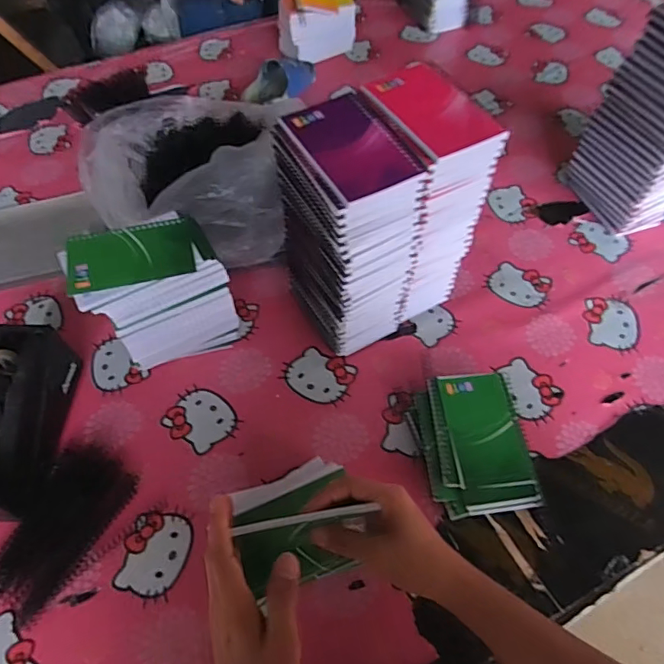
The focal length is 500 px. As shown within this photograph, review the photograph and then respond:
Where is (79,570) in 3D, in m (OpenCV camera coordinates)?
(-0.269, 0.255, 0.536)

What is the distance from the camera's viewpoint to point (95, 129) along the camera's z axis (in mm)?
785

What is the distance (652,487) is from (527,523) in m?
0.157

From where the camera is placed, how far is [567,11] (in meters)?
1.178

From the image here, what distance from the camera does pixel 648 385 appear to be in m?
0.649

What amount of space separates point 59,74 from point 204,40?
0.320 metres

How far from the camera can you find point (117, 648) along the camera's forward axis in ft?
1.630

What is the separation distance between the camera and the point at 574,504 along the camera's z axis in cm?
56.5

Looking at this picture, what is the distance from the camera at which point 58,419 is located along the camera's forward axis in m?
0.612

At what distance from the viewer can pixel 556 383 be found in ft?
2.124

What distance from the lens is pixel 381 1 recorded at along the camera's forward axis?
48.49 inches

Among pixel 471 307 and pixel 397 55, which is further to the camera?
pixel 397 55

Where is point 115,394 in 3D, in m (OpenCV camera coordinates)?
(-0.280, 0.081, 0.650)

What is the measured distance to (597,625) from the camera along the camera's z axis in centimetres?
146.3

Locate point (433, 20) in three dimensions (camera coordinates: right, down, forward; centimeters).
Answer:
(22.4, -68.4, 110.3)

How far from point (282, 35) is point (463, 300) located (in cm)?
74.3

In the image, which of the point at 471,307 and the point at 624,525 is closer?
the point at 624,525

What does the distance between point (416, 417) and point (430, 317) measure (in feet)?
0.529

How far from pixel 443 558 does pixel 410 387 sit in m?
0.251

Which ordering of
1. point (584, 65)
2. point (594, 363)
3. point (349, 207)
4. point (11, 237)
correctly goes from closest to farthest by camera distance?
point (349, 207) → point (594, 363) → point (11, 237) → point (584, 65)

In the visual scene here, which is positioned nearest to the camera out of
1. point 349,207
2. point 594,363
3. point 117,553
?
point 349,207

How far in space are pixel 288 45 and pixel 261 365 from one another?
0.759 meters

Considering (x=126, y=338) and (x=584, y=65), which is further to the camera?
(x=584, y=65)
